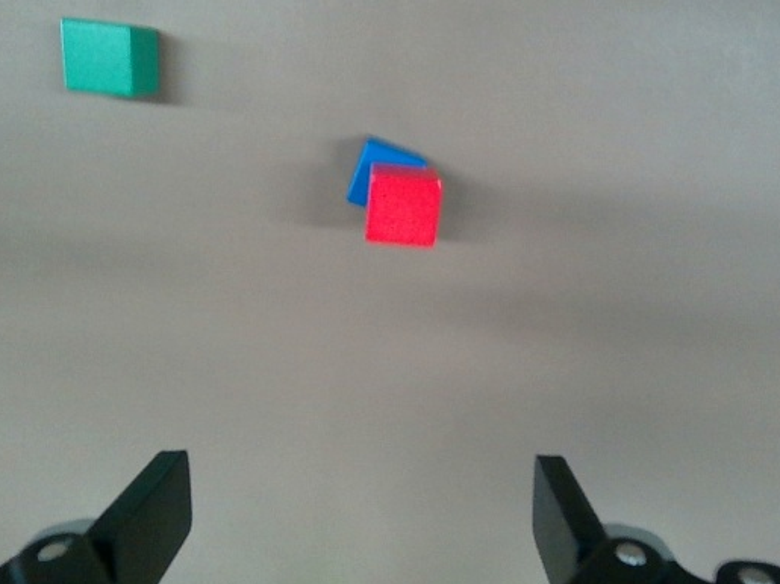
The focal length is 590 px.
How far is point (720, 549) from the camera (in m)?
0.646
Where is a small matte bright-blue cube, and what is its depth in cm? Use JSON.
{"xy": [377, 152], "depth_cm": 44.7}
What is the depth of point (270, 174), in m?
0.494
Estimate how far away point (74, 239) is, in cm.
50.6
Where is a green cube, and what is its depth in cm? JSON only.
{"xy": [108, 56], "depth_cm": 41.3}
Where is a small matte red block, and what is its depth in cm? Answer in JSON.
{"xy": [405, 192], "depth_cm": 39.4}
